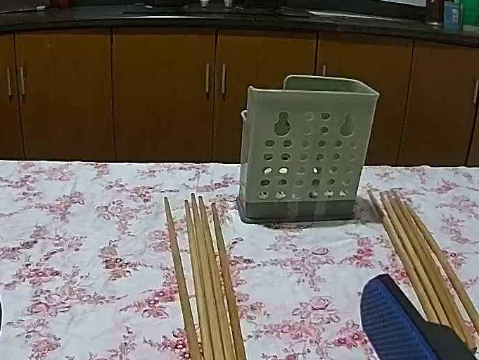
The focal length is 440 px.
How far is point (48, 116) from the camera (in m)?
1.640
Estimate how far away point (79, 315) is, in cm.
31.3
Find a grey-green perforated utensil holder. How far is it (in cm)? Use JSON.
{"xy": [306, 134], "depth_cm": 41.5}
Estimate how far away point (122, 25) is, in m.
1.511
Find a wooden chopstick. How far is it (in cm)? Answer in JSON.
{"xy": [181, 280], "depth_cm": 35.8}
